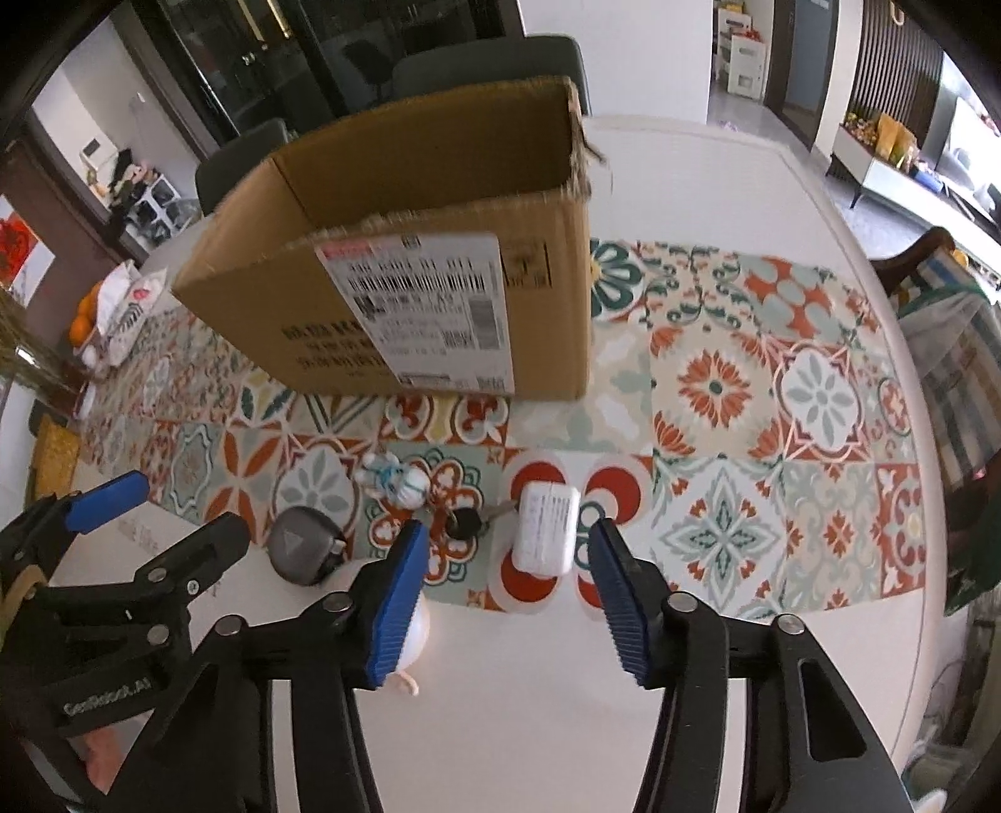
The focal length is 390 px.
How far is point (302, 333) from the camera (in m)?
0.190
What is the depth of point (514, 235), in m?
0.119
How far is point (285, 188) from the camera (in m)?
0.230
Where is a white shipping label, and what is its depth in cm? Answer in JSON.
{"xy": [425, 297], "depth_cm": 15.8}
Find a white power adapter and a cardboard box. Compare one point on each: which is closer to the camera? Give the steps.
White power adapter: pixel (547, 506), depth ≈ 17.7 cm
Cardboard box: pixel (463, 167), depth ≈ 22.4 cm
Compare the depths: 17.7 < 22.4
Closer to the camera: white power adapter
